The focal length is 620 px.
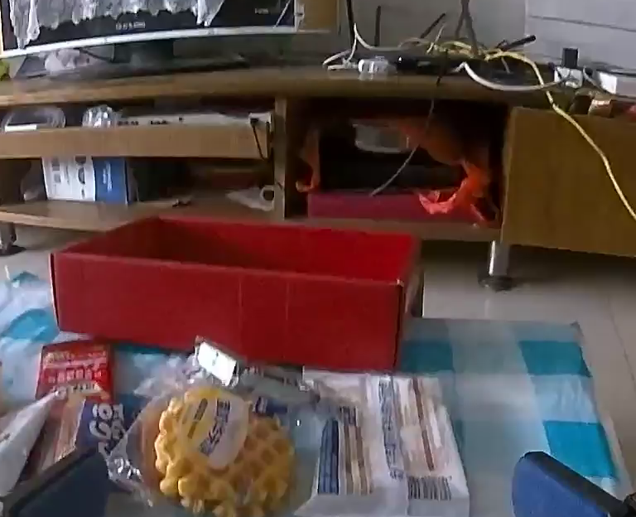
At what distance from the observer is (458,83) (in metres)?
0.990

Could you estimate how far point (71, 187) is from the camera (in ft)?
4.198

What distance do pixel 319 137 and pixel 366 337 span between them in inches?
28.89

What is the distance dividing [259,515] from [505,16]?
123.0 centimetres

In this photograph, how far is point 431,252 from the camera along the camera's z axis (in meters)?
1.294

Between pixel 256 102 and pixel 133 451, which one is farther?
pixel 256 102

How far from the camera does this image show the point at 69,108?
1188 millimetres

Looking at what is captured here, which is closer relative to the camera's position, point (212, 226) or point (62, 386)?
point (62, 386)

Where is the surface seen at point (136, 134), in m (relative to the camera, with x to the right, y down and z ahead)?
(-0.335, -0.234, 1.100)

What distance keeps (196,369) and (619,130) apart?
2.648 feet

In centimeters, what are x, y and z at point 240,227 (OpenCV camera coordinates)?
(-6.7, -2.7, 53.8)

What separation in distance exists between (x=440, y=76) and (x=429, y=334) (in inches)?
26.19

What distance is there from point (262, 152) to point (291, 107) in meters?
0.101

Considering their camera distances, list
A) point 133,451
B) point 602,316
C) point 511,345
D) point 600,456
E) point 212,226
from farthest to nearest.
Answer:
1. point 602,316
2. point 212,226
3. point 511,345
4. point 600,456
5. point 133,451

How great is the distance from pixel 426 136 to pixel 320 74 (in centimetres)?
22.0

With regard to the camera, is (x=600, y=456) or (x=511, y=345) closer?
(x=600, y=456)

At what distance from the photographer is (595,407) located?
399 millimetres

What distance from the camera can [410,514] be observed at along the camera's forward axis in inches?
11.66

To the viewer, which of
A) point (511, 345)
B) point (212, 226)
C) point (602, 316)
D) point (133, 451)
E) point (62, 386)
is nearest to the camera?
point (133, 451)

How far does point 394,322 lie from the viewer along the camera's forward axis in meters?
0.415

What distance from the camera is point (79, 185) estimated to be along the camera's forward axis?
1.274 meters

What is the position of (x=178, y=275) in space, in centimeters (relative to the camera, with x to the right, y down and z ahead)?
(-10.2, 1.2, 44.4)

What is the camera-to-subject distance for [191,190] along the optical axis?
1.301 meters
